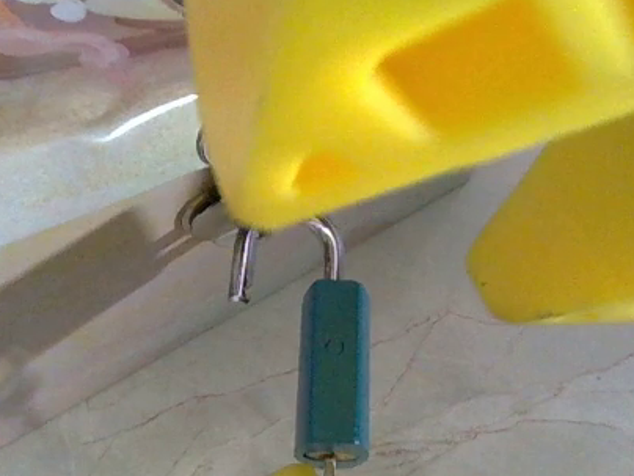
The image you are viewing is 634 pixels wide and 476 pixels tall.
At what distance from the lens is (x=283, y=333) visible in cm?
16.6

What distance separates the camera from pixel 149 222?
112mm

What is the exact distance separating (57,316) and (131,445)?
0.042m

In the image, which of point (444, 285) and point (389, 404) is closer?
point (389, 404)

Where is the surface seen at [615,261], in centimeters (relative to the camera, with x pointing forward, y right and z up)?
(8.9, 4.4, -0.3)

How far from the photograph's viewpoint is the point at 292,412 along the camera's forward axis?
153mm

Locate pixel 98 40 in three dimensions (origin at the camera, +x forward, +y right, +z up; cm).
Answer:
(9.5, -3.3, 3.0)

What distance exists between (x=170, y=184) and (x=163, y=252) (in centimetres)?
1.9

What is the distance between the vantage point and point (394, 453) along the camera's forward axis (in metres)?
0.152

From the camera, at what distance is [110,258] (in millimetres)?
112

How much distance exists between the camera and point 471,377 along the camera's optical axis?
170 mm

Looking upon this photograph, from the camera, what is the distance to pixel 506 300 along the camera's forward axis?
0.338 ft

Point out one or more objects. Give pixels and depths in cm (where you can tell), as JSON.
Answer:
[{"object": "key", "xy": [327, 473]}, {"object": "padlock", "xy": [335, 369], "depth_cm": 9.2}]

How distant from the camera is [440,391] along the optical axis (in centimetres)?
16.5

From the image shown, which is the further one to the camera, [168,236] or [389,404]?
[389,404]

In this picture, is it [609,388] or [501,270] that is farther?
[609,388]

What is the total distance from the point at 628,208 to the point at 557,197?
0.012m

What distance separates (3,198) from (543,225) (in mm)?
80
